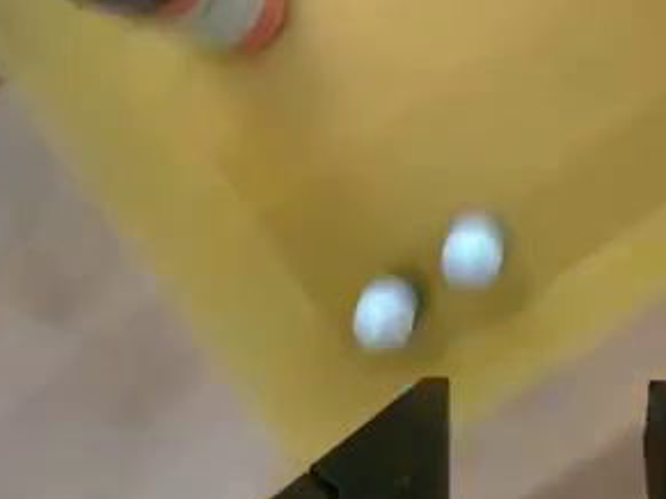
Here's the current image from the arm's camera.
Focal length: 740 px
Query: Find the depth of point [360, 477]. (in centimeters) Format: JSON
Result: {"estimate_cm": 7.3}
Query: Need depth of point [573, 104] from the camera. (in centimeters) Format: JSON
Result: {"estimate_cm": 23.4}
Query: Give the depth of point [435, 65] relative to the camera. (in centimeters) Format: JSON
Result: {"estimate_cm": 24.4}
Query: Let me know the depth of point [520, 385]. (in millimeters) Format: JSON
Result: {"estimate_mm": 245}
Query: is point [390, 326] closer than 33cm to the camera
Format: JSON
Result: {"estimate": true}
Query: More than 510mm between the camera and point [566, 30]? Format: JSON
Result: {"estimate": false}
